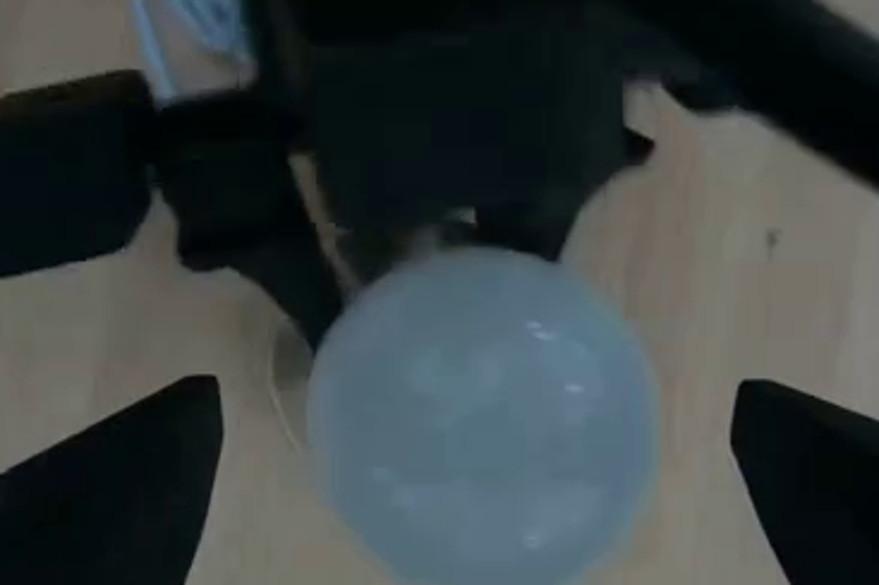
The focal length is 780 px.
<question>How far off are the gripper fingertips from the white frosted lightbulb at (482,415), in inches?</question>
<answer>0.5 inches.</answer>
